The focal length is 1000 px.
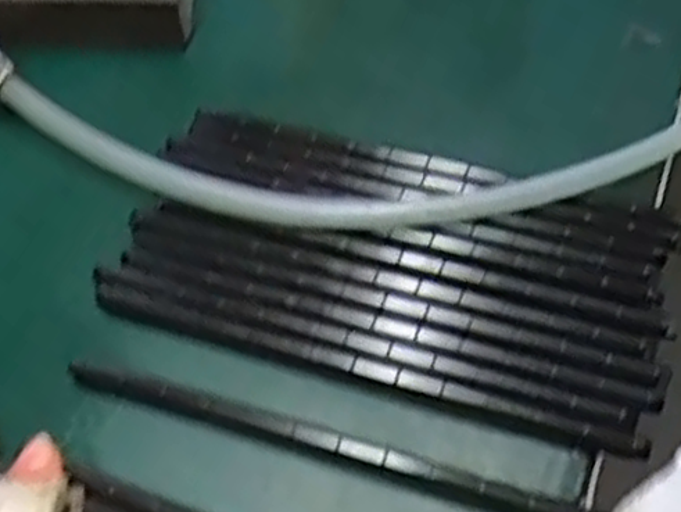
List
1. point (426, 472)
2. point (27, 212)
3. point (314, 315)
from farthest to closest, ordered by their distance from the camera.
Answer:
point (27, 212) → point (314, 315) → point (426, 472)

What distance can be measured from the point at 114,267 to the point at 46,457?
0.243 ft

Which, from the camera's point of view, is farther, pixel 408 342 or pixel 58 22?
pixel 58 22

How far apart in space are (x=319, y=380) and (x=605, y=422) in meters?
0.085

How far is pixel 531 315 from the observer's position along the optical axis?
1.018 ft

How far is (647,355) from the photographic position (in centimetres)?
30.1

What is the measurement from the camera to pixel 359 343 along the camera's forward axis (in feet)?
1.008

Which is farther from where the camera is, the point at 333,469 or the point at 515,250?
the point at 515,250

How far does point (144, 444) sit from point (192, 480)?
0.020m

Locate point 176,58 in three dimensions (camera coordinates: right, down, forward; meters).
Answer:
(-0.065, -0.078, 0.392)

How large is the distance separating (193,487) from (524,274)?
0.123m

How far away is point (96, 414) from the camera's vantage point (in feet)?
1.000

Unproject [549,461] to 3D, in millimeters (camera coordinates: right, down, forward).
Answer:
(60, 59, 289)

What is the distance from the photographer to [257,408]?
0.298 metres

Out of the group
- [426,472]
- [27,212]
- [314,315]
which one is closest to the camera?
[426,472]

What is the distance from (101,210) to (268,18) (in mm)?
115

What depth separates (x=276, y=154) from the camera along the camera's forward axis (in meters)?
0.352

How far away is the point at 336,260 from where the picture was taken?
0.324 m

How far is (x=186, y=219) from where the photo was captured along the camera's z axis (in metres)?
0.337

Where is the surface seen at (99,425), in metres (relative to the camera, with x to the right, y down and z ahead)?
(-0.073, 0.051, 0.302)

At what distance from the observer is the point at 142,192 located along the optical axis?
0.344 m

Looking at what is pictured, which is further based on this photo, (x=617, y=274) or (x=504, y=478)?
(x=617, y=274)

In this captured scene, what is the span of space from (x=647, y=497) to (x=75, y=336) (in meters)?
0.186
